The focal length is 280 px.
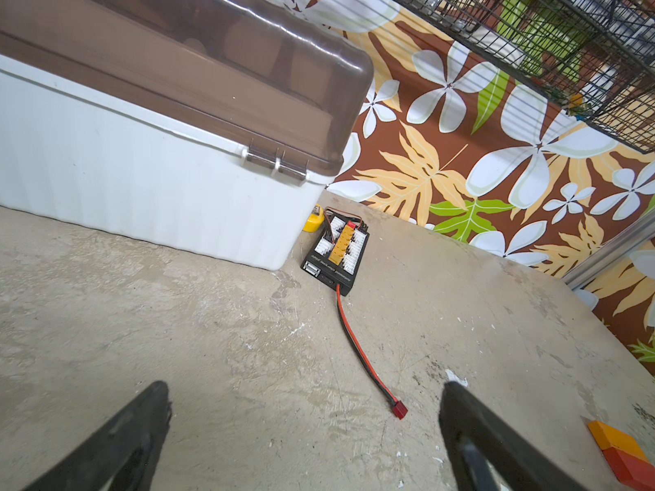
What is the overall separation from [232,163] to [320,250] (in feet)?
0.589

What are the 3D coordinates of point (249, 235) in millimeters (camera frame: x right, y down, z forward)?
(-79, -10, 270)

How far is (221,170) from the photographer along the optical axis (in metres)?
0.219

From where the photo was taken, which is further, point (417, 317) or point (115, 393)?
point (417, 317)

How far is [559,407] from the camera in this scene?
15.38 inches

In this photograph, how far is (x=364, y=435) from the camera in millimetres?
240

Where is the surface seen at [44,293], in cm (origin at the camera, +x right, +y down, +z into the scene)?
(-22.1, 3.5, 19.6)

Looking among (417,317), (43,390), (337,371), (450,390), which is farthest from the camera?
(417,317)

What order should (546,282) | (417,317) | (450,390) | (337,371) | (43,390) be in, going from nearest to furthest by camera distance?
(450,390) < (43,390) < (337,371) < (417,317) < (546,282)

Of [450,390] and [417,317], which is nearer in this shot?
[450,390]

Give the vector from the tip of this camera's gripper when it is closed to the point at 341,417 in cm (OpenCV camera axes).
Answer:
(2.0, 8.9, 14.8)

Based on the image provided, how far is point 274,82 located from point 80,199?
0.632 feet

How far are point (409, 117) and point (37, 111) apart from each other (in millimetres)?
501

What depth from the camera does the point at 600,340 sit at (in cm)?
60.3

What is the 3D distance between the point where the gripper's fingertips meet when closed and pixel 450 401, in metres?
0.048

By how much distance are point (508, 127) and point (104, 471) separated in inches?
26.19

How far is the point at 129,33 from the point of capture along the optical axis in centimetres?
16.1

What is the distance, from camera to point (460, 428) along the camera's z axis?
0.286 ft

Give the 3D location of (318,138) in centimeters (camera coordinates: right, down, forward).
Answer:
(-0.8, -8.0, 22.0)

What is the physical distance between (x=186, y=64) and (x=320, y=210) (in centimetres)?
26.8

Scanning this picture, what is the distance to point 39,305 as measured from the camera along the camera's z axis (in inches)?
7.48

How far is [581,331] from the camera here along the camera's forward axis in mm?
594

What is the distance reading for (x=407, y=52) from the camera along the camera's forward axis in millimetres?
448

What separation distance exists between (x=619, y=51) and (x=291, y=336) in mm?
633

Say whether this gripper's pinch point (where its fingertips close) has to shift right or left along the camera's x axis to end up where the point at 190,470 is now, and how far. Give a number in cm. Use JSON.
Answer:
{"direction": "left", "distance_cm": 7.9}

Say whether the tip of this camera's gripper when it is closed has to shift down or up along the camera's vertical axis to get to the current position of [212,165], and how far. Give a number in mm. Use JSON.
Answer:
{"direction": "up", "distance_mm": 111}

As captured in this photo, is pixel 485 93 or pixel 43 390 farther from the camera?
pixel 485 93
